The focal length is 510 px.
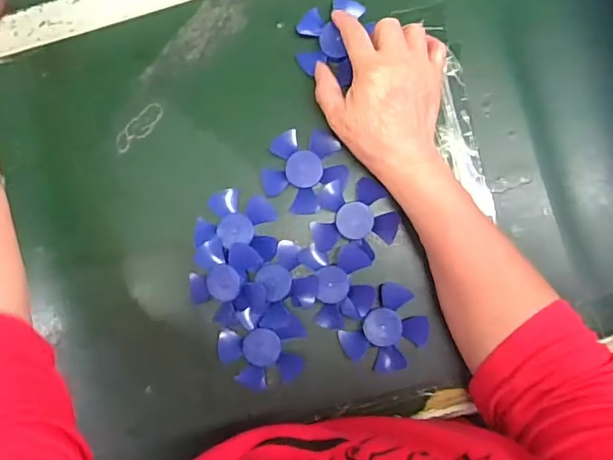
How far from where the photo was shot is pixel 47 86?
0.452m

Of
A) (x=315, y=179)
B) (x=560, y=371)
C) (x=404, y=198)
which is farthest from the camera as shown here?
(x=315, y=179)

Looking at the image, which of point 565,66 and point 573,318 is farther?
point 565,66

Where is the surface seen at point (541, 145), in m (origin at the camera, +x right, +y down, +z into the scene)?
(0.196, -0.071, 0.426)

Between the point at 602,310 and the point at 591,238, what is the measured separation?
0.194ft

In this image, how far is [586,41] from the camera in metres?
0.429

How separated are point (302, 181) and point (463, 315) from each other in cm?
16.7

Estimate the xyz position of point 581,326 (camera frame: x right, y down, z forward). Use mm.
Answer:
(199, 70, 370)

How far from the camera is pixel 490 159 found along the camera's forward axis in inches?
16.92

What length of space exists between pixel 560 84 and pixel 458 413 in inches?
11.37

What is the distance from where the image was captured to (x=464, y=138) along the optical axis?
0.433 metres

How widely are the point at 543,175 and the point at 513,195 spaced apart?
1.15 inches

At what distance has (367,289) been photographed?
0.421 meters

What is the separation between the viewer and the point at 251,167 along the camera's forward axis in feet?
1.440

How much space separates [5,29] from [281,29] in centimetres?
24.7

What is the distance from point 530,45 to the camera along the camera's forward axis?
436mm

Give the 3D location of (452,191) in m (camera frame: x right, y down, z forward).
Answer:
(0.111, -0.029, 0.385)

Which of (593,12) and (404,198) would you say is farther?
(593,12)

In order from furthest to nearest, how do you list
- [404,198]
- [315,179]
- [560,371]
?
1. [315,179]
2. [404,198]
3. [560,371]

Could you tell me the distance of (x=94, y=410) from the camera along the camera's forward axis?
442 millimetres

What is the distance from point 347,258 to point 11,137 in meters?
0.314

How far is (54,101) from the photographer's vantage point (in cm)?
45.4
